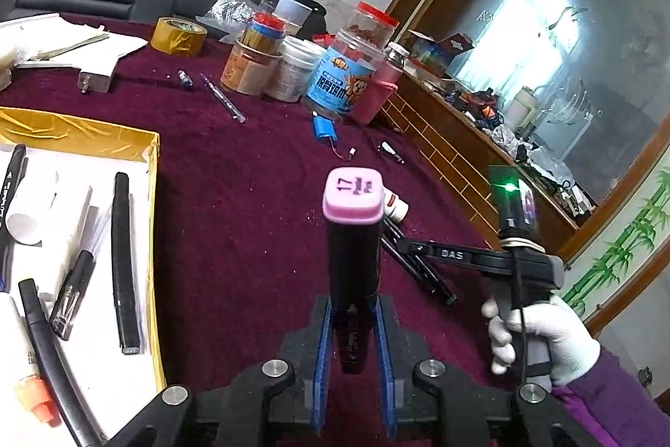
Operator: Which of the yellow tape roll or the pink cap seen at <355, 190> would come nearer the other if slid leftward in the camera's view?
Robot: The pink cap.
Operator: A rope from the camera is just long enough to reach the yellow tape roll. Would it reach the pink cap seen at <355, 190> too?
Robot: Yes.
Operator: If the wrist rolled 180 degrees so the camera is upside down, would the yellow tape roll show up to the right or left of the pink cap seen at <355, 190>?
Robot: Right.
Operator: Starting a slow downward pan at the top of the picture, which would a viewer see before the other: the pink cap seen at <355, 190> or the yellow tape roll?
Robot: The yellow tape roll.
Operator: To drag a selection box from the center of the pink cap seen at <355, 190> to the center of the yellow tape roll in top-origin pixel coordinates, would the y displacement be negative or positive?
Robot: Negative.
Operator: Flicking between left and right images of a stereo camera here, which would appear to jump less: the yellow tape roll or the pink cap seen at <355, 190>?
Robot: The yellow tape roll.
